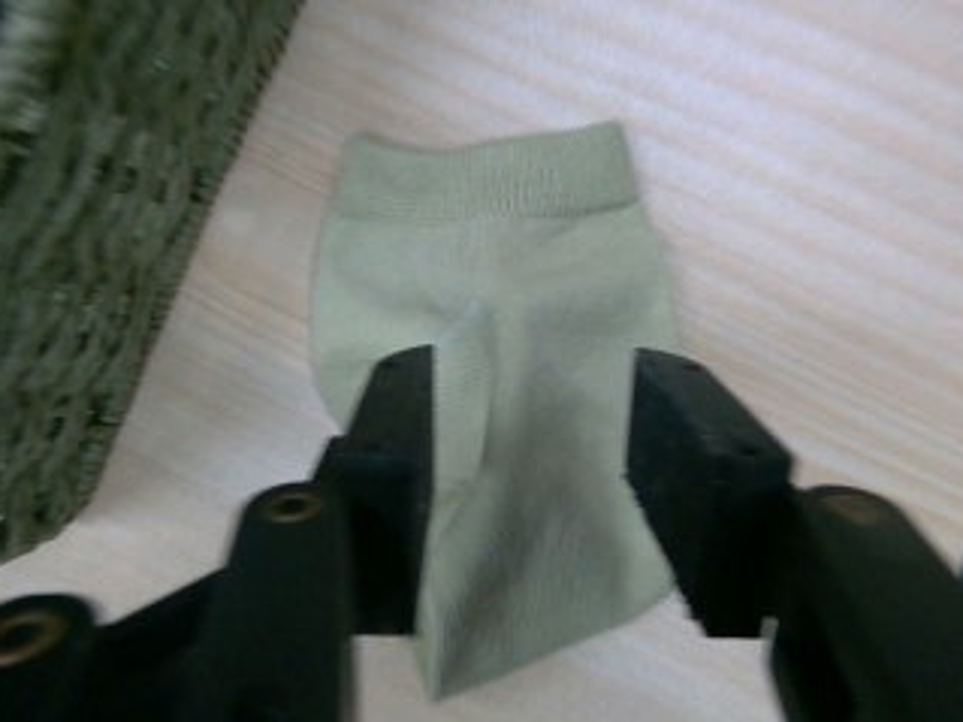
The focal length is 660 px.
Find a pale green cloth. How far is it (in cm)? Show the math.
Pixel: (487, 258)
Opposite edges: (436, 152), (587, 633)
Size in the image = √((587 − 436)² + (633 − 152)²) = 504 px
Real size ≈ 11.7 cm
Depth = focal length × real size / size in the image = 660 × 11.7 / 504 = 15.3 cm
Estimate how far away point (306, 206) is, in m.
0.149
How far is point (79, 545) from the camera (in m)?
0.162
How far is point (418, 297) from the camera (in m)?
0.150
